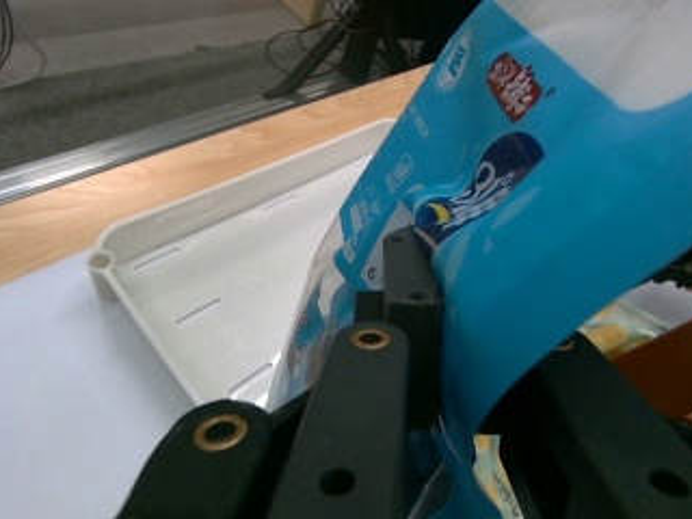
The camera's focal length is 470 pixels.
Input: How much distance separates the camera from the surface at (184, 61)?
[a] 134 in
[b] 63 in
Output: [b] 63 in
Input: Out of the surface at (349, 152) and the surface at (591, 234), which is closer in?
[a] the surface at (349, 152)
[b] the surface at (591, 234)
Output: [b] the surface at (591, 234)
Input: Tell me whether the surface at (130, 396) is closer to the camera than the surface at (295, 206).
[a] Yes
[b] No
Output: [a] Yes
